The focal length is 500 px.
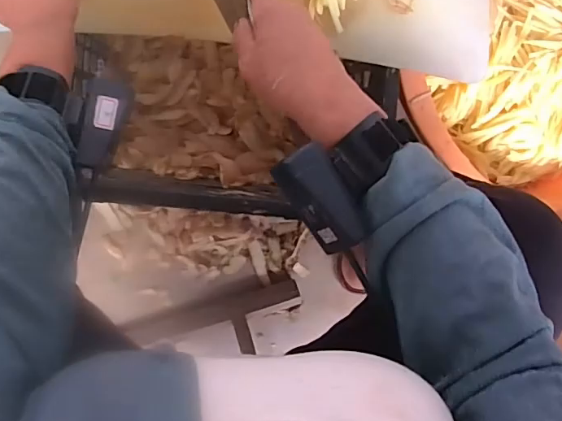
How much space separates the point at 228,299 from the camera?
0.787m

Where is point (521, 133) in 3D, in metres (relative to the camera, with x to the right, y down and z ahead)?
(0.355, -0.108, 0.657)

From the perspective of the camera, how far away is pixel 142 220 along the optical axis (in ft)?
2.486

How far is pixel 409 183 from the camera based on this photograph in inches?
12.17

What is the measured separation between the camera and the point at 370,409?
0.747 feet

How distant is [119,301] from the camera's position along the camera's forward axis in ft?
2.541

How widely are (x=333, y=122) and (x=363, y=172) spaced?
37 mm

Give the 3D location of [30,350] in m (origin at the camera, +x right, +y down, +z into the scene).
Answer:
(-0.139, 0.081, 0.249)

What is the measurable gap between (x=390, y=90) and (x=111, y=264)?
0.507m

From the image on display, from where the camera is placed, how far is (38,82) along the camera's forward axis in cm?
30.3

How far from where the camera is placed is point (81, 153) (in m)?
0.323

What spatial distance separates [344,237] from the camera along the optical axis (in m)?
0.315

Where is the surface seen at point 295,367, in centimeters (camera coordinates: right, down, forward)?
(1.0, 8.2, 25.7)

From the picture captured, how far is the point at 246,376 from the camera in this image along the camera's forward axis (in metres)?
0.244
